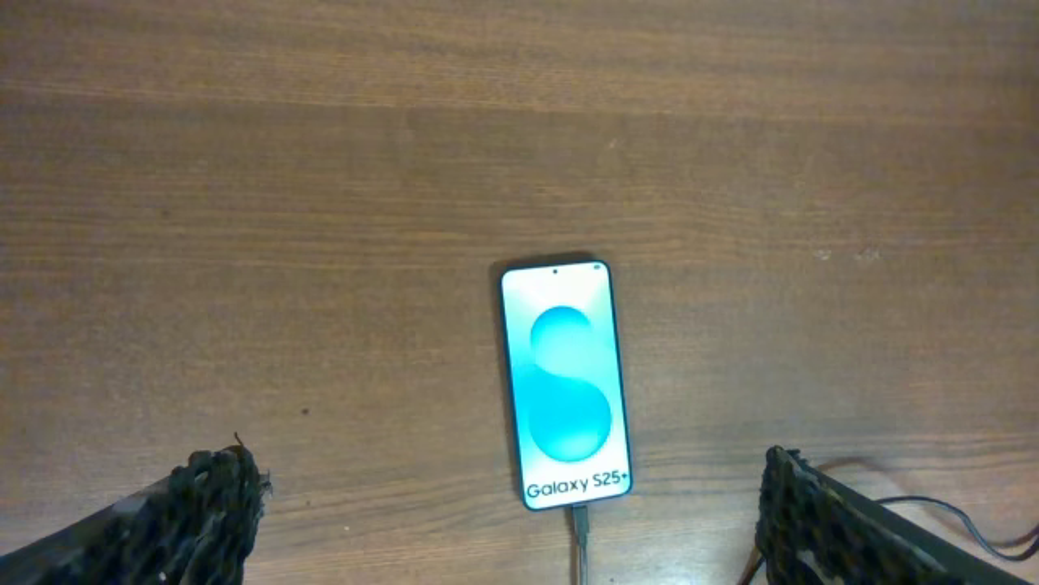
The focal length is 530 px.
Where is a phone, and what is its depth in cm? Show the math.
Position in the image: (557, 298)
Opposite edges: (552, 265), (579, 503)
Apparent size = √((579 - 552)² + (503 - 265)²) = 240 px
Actual size ≈ 15.7 cm
Distance = focal length × actual size / apparent size = 530 × 15.7 / 240 = 34.7 cm
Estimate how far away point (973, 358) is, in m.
0.418
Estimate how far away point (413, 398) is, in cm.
33.8
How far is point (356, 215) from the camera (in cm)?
33.5
